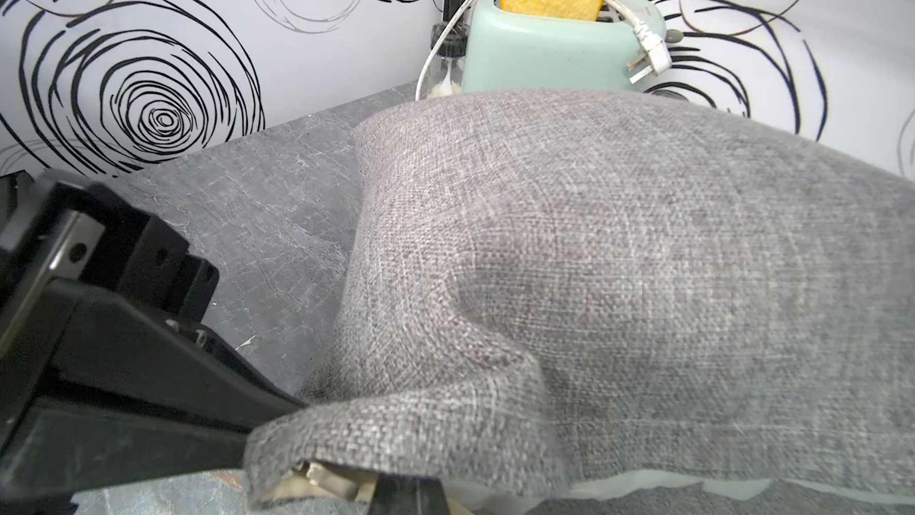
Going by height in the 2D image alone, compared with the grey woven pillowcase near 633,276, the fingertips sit lower.
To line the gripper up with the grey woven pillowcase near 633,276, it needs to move 73 mm to the right.
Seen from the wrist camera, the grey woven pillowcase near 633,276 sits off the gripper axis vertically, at 36 mm up.
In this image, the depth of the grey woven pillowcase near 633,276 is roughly 115 mm.
